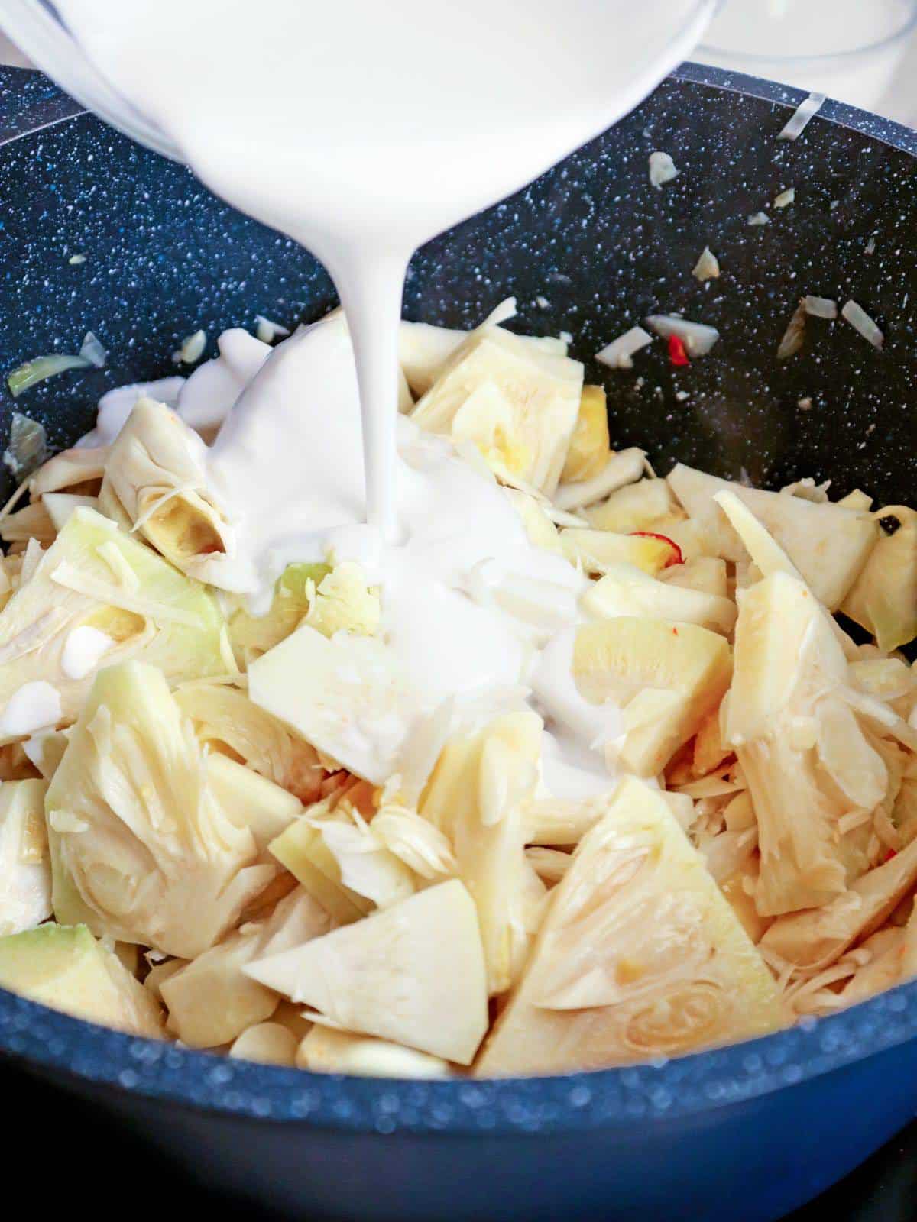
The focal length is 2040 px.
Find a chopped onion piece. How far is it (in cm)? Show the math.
Location: (42, 370)
Endpoints: (6, 384), (85, 357)
Apparent size = √((85 - 6)² + (384 - 357)²) = 83 px
Actual size ≈ 1.8 cm
Depth = focal length · actual size / apparent size = 2040 · 1.8 / 83 = 44.2 cm
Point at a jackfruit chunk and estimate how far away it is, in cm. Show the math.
Location: (798, 747)
Endpoints: (776, 573), (816, 906)
Apparent size = √((816 - 776)² + (906 - 573)²) = 335 px
Actual size ≈ 6.2 cm
Depth = focal length · actual size / apparent size = 2040 · 6.2 / 335 = 37.8 cm
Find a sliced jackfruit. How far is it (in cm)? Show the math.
Location: (631, 957)
Endpoints: (550, 1072), (700, 857)
Apparent size = √((700 - 550)² + (1072 - 857)²) = 262 px
Actual size ≈ 4.2 cm
Depth = focal length · actual size / apparent size = 2040 · 4.2 / 262 = 32.7 cm
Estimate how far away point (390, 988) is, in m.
0.325
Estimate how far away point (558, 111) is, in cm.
34.4
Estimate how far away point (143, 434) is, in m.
0.416
